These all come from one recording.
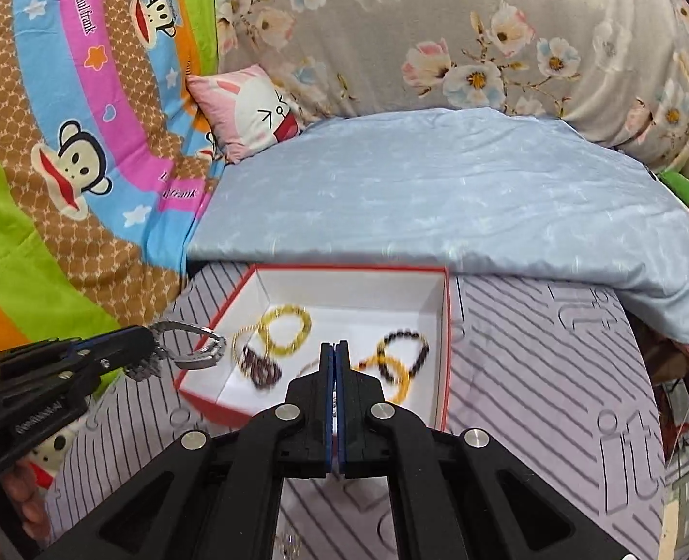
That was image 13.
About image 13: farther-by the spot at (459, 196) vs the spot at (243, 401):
19.2 centimetres
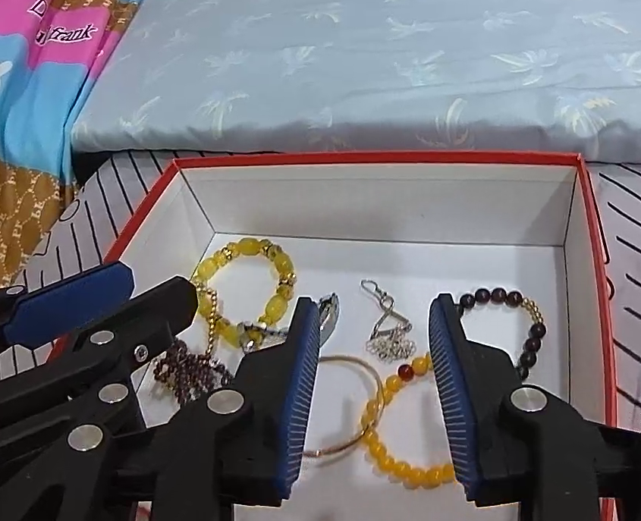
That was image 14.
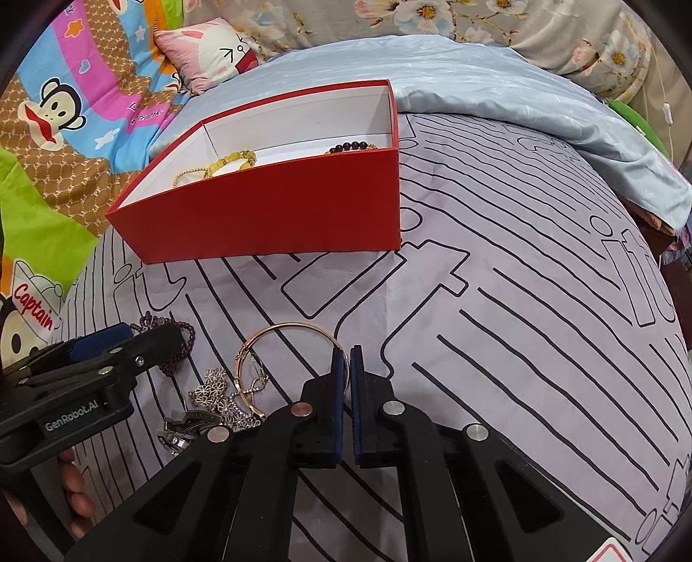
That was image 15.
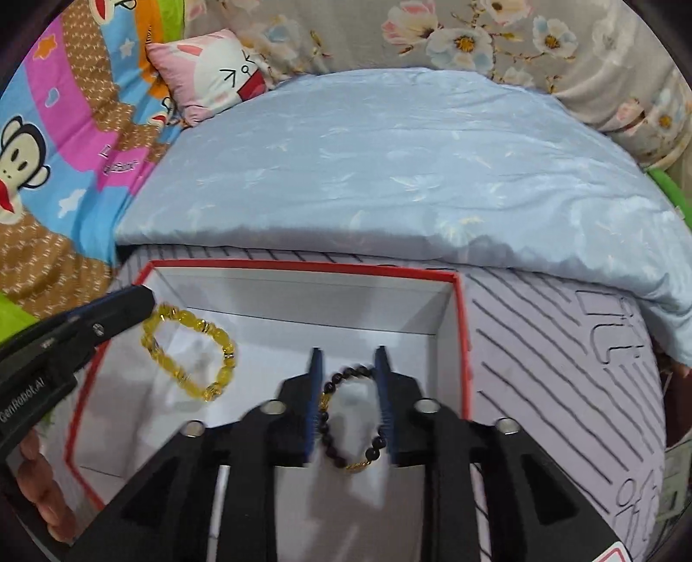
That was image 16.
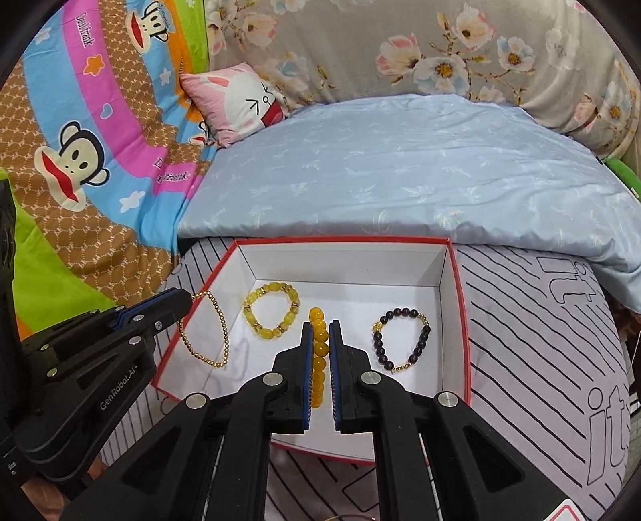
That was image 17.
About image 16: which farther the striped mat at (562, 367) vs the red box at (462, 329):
the striped mat
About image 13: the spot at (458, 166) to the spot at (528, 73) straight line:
59.9 centimetres
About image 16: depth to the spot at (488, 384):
15.4 centimetres
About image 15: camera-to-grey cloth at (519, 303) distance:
12.6 centimetres
